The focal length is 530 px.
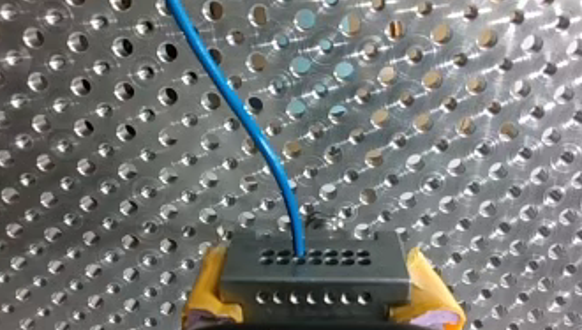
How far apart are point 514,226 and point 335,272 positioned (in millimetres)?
175

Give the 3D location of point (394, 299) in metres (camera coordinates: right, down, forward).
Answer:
(0.025, 0.032, 0.124)

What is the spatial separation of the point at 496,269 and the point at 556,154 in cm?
6.7

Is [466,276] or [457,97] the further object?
[466,276]

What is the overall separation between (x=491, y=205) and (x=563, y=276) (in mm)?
58

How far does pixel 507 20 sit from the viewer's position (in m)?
0.23

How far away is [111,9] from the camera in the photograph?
0.790 ft

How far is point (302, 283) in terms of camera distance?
125 millimetres

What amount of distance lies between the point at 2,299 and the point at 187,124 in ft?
0.50

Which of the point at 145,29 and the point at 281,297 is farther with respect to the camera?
the point at 145,29

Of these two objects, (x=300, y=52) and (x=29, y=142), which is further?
(x=29, y=142)

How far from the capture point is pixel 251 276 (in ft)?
0.42

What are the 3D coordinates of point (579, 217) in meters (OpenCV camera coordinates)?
(0.145, 0.027, 0.263)

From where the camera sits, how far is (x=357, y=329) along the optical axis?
91mm

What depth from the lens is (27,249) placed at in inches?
11.33

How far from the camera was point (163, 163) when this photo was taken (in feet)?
0.87

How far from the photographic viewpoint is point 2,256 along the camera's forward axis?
29.0 cm
